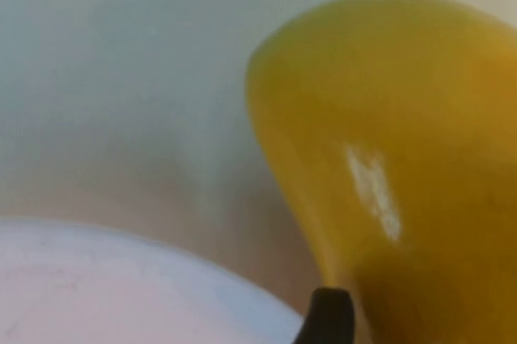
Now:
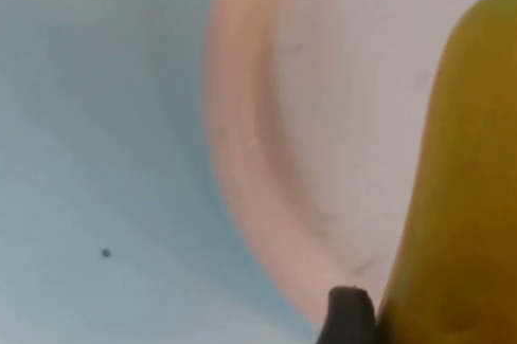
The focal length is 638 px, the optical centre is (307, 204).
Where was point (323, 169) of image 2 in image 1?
out of view
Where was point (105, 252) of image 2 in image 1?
out of view
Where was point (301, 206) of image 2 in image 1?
out of view
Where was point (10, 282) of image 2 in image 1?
out of view
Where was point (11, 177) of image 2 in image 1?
out of view
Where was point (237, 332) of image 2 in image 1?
out of view
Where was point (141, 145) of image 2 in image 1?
out of view
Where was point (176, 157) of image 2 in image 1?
out of view
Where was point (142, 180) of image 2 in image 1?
out of view
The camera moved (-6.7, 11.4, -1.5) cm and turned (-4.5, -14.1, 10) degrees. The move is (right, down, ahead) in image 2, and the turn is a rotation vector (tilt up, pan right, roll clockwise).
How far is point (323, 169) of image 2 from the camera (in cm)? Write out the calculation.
Same point in image 1: out of view, so can't triangulate
Depth by eye ~ 21.2 cm
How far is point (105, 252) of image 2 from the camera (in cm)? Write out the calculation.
Same point in image 1: out of view, so can't triangulate
Depth by eye ~ 22.9 cm
